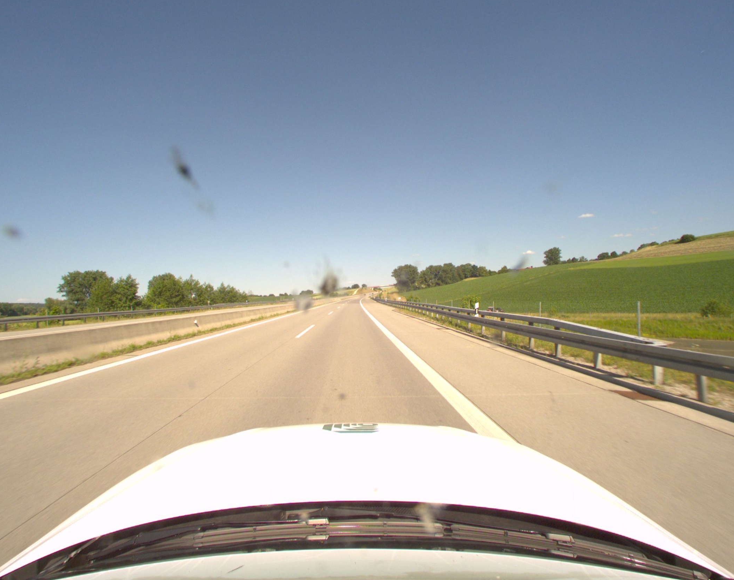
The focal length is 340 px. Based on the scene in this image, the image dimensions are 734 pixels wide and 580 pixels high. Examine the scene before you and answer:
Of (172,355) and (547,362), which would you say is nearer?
(547,362)

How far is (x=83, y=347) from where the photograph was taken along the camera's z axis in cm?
830

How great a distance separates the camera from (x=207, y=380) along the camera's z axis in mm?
6106

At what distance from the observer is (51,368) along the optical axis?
271 inches

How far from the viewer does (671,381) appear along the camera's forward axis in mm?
5871

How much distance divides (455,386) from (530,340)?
5195mm

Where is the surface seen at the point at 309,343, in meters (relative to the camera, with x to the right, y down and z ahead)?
(-1.94, 1.76, 11.08)

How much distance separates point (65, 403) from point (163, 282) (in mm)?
47731

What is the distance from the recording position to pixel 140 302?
37259 mm

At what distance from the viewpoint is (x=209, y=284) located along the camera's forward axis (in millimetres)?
60076

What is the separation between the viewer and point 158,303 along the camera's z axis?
44.3m

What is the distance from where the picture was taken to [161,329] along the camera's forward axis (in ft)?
39.1

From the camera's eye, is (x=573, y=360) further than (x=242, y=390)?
Yes

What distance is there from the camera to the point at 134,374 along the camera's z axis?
6.71 m

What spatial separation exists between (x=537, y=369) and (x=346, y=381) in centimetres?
395

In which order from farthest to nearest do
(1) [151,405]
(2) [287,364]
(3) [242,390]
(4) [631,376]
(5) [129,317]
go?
(5) [129,317], (2) [287,364], (4) [631,376], (3) [242,390], (1) [151,405]

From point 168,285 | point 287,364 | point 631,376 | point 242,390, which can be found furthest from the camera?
point 168,285

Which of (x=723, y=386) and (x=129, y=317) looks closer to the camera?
(x=723, y=386)

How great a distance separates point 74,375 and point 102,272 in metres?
37.7

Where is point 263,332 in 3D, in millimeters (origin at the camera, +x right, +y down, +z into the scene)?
(-4774, 1896, 15073)

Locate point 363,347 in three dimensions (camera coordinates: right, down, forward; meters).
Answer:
(-0.15, 1.72, 10.18)

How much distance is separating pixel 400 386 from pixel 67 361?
25.7ft

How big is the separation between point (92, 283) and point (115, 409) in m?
41.5
